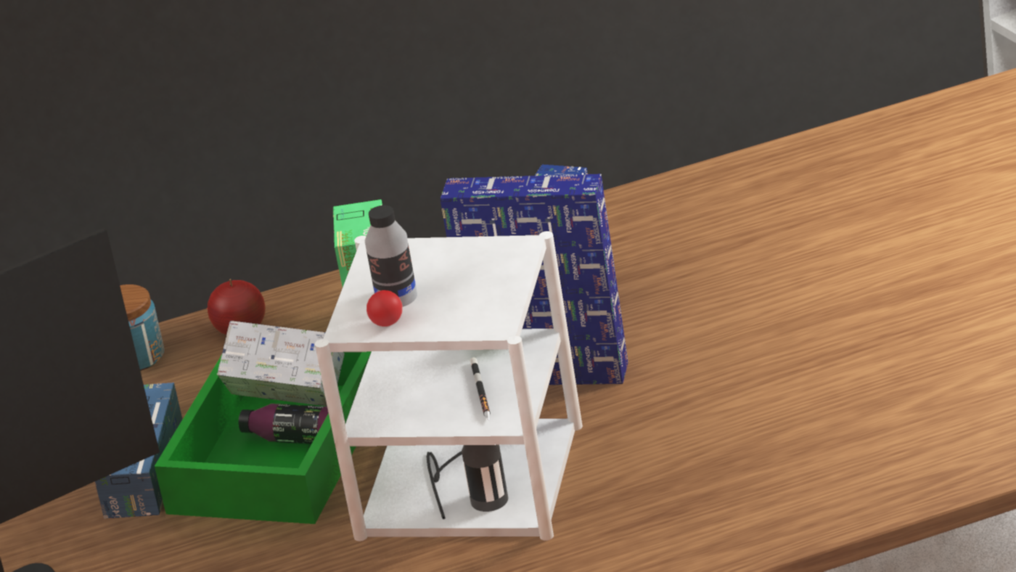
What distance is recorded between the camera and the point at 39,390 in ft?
13.055

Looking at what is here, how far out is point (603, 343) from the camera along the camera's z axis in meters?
4.319

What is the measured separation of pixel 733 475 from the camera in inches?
163.50

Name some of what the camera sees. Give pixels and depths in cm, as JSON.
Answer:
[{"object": "pen", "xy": [480, 387], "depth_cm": 410.4}]

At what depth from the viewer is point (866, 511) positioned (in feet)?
13.304

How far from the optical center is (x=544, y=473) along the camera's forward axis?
13.739 feet

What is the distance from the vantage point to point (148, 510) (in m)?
4.245

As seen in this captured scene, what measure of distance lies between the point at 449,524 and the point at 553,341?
0.261 m

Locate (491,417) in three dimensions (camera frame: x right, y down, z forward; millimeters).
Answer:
(-20, 157, 4064)

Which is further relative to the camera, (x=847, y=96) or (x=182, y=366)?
(x=847, y=96)

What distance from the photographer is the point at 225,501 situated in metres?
4.208

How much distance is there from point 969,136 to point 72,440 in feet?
4.645

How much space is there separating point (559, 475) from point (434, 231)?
0.930 meters

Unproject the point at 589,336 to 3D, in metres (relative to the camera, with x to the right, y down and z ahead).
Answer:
(0.104, 0.064, 4.316)

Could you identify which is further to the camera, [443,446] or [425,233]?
[425,233]

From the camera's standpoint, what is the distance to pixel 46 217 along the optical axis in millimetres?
4820

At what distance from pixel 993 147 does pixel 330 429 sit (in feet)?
3.549

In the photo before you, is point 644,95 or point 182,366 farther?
point 644,95
